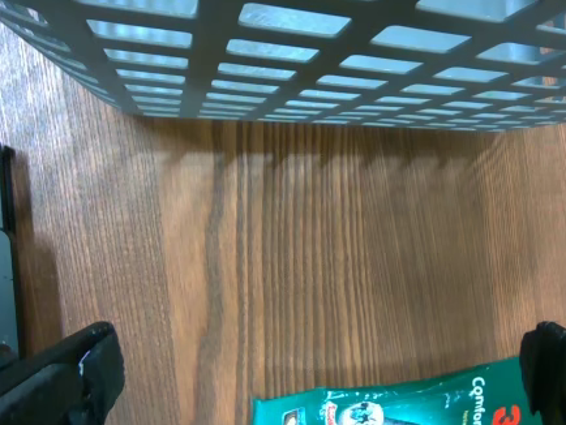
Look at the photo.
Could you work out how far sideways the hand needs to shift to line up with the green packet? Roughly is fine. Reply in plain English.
Something like 12 centimetres to the right.

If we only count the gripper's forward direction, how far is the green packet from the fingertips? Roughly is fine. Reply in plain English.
About 17 centimetres, forward only.

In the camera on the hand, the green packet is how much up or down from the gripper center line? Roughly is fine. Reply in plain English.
Roughly 23 centimetres down.

